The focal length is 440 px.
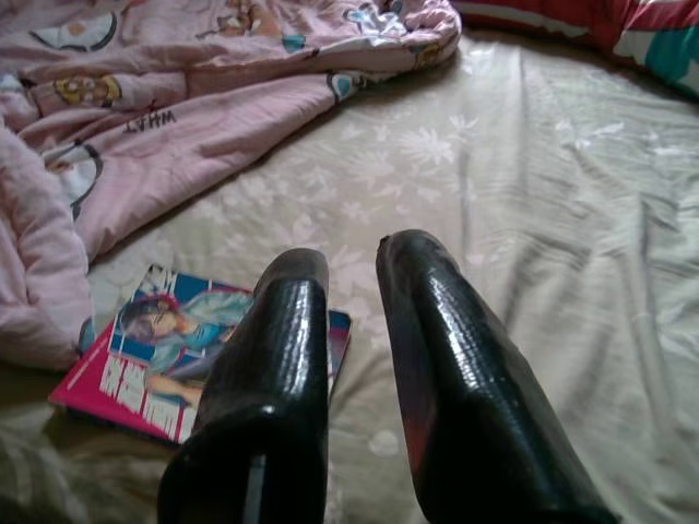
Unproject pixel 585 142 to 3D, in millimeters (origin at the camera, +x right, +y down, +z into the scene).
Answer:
(374, -181, 668)

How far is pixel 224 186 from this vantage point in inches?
21.67

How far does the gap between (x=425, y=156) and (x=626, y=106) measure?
0.42 metres

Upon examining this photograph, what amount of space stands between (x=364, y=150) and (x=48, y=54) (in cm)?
53.0

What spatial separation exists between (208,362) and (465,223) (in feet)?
1.09

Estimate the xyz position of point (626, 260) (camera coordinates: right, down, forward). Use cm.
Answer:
(31.9, 0.1, 48.8)

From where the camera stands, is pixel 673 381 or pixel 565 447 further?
pixel 673 381

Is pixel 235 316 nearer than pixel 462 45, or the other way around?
pixel 235 316

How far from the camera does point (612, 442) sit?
34.3 cm

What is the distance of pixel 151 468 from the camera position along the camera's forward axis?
1.053 feet

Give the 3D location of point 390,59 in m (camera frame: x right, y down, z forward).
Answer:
(0.076, -0.336, 0.728)

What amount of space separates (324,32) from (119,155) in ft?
1.62

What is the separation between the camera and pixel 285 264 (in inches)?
3.37

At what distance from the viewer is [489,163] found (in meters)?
0.62

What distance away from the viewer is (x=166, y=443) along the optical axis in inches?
12.86

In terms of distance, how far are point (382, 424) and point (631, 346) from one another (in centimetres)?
25.6

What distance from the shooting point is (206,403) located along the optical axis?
65mm

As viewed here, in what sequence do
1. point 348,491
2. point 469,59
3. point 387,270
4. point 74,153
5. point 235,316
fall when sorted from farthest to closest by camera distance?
1. point 469,59
2. point 74,153
3. point 235,316
4. point 348,491
5. point 387,270

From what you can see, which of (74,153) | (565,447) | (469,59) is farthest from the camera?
(469,59)

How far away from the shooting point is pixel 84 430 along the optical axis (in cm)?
33.7

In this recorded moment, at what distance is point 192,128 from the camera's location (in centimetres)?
58.3

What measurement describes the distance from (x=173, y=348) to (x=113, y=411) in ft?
0.21
